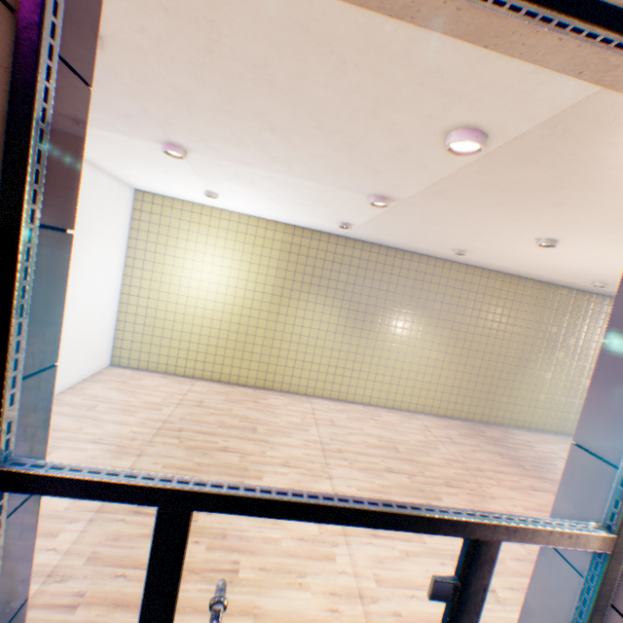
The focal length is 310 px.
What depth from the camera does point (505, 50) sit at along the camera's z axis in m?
1.33

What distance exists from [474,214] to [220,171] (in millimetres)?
3607

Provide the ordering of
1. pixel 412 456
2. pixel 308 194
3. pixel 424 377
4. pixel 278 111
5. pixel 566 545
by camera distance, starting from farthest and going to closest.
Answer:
pixel 424 377 → pixel 412 456 → pixel 308 194 → pixel 278 111 → pixel 566 545

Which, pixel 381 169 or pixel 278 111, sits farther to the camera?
pixel 381 169

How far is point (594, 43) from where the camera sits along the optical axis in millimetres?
1115

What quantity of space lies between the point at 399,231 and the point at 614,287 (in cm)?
585

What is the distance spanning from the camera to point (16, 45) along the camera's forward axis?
2.91 ft

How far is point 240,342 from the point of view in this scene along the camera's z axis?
27.0ft

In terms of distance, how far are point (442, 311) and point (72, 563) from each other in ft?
28.3

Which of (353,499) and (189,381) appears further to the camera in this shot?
(189,381)

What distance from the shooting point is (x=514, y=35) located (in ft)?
4.12

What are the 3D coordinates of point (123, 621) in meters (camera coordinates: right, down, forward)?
(-1.59, 2.62, 2.63)

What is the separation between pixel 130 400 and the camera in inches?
249

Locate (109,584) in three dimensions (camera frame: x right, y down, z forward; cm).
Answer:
(-187, 253, 289)

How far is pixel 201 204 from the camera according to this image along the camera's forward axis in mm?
7699

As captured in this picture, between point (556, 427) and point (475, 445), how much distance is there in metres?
4.13

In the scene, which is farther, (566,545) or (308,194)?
(308,194)

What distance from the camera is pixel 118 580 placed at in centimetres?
294

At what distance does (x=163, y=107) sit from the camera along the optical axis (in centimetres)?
287

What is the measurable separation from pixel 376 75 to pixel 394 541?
5.01 meters

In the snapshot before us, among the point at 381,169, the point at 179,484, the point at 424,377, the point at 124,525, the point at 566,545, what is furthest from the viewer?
the point at 424,377

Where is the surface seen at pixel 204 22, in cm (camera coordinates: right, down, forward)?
(-59, -160, 173)

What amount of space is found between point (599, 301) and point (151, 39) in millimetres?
12075
